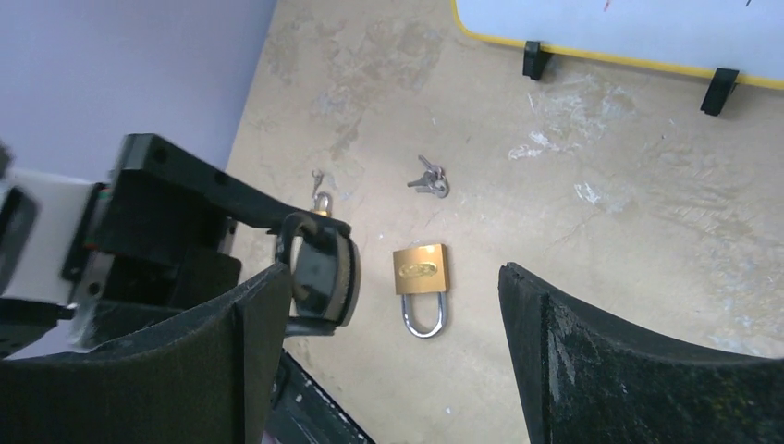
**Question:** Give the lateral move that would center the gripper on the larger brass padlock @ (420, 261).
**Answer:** 2.4 centimeters right

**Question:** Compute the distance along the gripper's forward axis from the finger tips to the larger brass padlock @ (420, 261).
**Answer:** 16.6 centimeters

